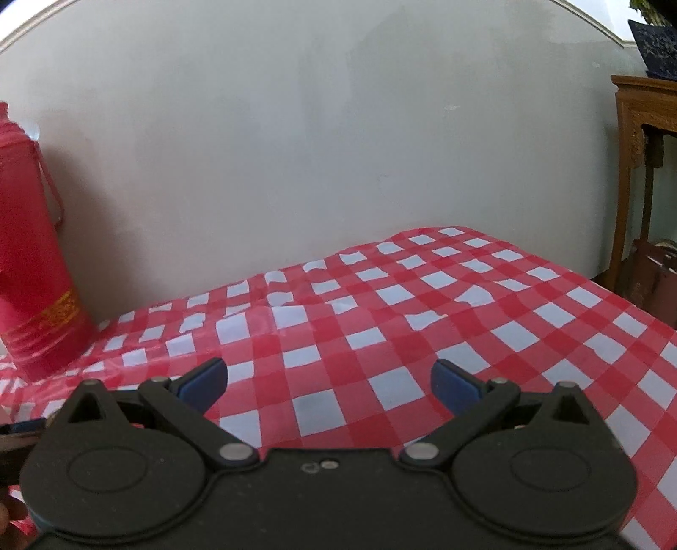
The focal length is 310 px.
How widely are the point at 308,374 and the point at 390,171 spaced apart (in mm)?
342

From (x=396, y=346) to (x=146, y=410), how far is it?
20.4cm

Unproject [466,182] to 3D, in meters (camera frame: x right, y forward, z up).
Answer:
(0.237, 0.489, 0.182)

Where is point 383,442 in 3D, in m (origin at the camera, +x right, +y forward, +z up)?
(0.032, 0.169, -0.092)

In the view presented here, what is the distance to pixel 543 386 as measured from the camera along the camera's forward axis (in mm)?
173

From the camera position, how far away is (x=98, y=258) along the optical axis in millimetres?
377

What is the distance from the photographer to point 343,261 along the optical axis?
423mm

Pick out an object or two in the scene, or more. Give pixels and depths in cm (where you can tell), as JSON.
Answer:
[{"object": "wooden cabinet", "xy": [625, 155]}, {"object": "red-and-white checked tablecloth", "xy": [381, 322], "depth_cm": 28.2}]

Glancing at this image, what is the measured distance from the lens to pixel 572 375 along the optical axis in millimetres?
170

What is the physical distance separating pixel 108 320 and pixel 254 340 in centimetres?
27.5

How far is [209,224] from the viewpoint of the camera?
0.41 meters

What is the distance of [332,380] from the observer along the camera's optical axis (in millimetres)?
227

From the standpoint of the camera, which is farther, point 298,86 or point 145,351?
point 298,86

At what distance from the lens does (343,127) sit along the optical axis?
40.9 centimetres

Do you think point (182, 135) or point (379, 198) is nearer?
point (182, 135)

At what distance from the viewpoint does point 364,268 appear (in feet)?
1.29

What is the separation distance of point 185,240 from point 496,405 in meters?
0.43

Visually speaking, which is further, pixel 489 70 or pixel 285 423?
pixel 489 70
